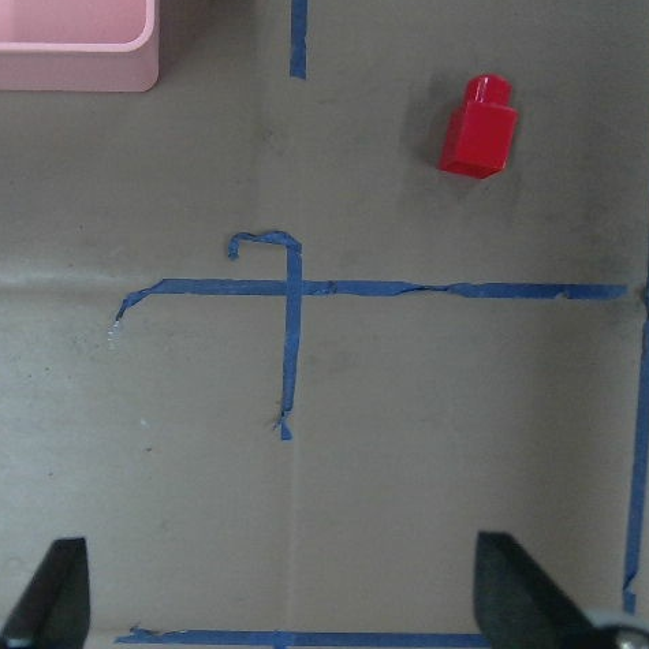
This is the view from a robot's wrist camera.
Question: Tell me whether the jaws would still fall short of the red block once pushed 10 cm along their axis.
A: Yes B: No
Answer: A

Question: quick check: the red block left or right of the tool tip
A: right B: left
Answer: A

Question: The red block: how far above or below the gripper axis, as the wrist camera sees it?
A: down: 15.2 cm B: up: 15.2 cm
Answer: B

